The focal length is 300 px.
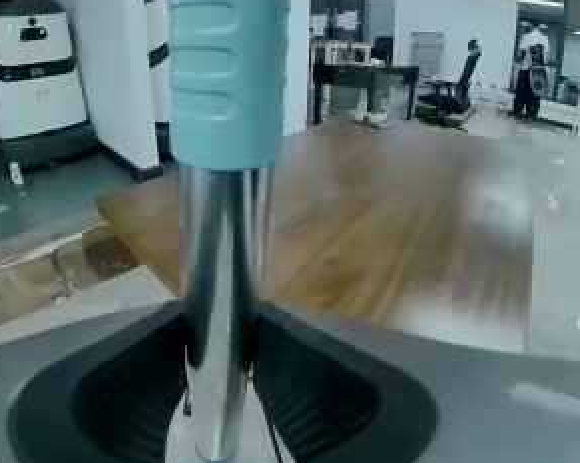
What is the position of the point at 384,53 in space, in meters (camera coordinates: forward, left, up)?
(6.048, -2.286, 3.833)

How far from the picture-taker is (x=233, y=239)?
0.259 feet

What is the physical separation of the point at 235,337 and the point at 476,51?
4115 mm

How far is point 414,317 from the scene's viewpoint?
0.327m

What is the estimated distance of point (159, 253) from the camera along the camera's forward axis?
0.369m

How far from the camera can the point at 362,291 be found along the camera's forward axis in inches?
14.00

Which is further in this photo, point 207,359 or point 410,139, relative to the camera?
point 410,139

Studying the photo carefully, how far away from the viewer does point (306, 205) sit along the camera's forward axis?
1.650ft

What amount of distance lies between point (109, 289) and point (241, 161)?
4.531 ft

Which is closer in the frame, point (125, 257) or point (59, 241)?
point (59, 241)

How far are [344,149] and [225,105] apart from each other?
719 millimetres

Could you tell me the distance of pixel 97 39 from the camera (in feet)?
3.879

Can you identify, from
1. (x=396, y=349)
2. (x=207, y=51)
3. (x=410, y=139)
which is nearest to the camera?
(x=207, y=51)

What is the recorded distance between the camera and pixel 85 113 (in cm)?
157.3

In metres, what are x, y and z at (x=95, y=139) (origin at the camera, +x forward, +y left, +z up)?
(1.638, 1.265, 0.569)

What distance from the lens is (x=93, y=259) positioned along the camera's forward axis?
3.665 feet

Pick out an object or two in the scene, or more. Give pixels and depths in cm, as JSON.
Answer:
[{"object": "mop", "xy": [211, 259], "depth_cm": 8.1}]

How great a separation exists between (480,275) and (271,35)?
1.376 ft
